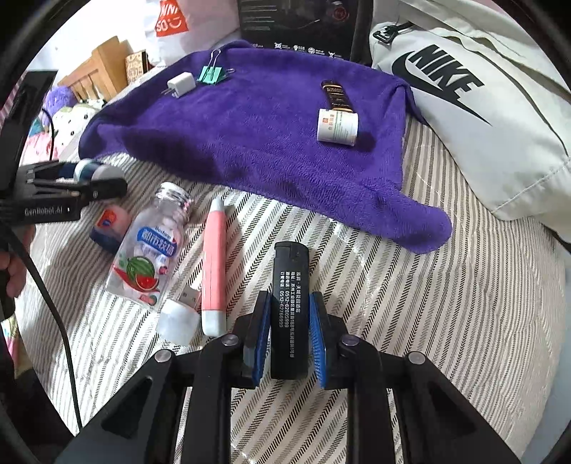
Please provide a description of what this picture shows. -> A black gripper is positioned around a slender black object on striped fabric, with a clear bottle, a pink tube, a folded purple cloth and a white bag nearby.
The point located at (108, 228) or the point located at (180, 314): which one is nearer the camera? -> point located at (180, 314)
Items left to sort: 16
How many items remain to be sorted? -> There are 16 items left to sort.
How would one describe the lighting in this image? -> Bright and fairly even
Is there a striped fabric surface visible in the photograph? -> Yes, a striped fabric surface is visible.
